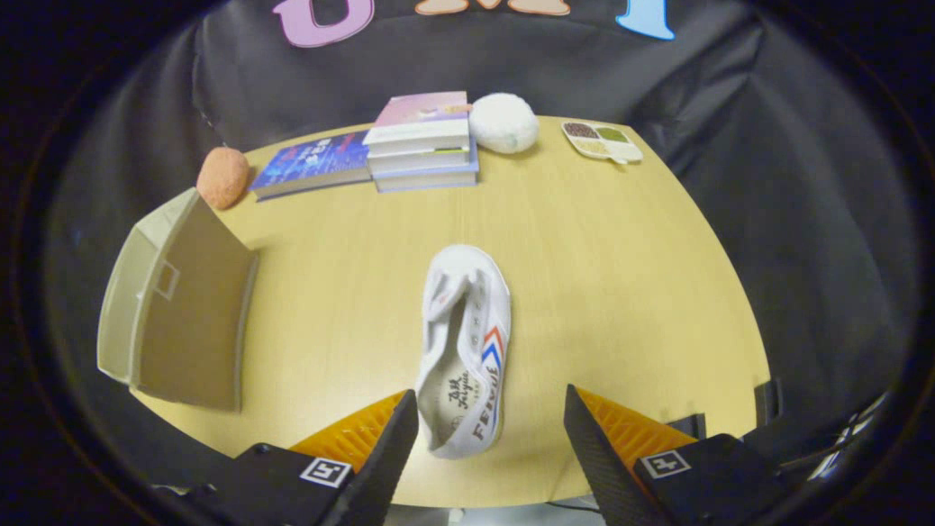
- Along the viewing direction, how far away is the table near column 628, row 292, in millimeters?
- 343 mm
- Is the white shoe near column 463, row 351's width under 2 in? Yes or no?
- No
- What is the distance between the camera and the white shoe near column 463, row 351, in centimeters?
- 23.7 cm
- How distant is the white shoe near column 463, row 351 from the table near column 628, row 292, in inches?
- 8.9 in
